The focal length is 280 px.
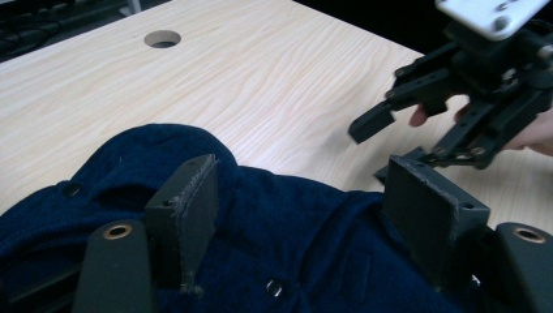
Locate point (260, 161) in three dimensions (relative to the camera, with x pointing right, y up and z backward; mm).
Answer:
(-15, -5, -280)

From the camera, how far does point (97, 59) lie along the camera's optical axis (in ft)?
1.157

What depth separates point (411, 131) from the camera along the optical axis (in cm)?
33.2

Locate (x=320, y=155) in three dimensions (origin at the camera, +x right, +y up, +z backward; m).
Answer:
(0.047, 0.000, -0.293)

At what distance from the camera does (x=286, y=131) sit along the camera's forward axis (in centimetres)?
30.9

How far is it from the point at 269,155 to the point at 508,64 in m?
0.196

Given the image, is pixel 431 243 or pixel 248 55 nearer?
pixel 431 243

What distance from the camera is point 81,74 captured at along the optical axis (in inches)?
13.04

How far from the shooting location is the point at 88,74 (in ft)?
1.091

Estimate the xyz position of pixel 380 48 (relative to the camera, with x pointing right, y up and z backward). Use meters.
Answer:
(0.165, 0.168, -0.442)

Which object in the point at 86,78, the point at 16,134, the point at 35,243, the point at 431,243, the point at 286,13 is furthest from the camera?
the point at 286,13

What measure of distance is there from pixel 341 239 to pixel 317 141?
0.403 ft

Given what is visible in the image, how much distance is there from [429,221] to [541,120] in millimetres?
213

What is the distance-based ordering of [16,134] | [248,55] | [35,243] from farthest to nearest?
[248,55] → [16,134] → [35,243]

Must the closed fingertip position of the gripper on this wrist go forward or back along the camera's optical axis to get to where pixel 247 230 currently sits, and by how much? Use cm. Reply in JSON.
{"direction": "forward", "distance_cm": 9.6}

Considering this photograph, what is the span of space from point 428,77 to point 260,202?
0.165 meters

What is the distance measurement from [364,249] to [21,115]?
1.149ft

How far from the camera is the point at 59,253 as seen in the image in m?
0.170

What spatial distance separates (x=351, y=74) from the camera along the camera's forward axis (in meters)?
0.390

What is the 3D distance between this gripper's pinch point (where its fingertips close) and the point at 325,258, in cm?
11.6

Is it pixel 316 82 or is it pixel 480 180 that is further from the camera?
pixel 316 82

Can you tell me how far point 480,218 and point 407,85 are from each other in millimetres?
184

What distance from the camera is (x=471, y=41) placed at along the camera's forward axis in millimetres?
175

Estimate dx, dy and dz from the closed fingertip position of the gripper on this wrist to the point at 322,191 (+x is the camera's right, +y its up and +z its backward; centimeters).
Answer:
(3.0, -2.3, -12.7)

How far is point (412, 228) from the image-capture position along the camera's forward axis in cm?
8.7

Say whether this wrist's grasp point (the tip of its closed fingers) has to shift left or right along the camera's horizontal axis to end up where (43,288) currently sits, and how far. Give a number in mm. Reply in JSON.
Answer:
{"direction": "left", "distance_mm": 60}

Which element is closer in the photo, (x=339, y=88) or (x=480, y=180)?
(x=480, y=180)
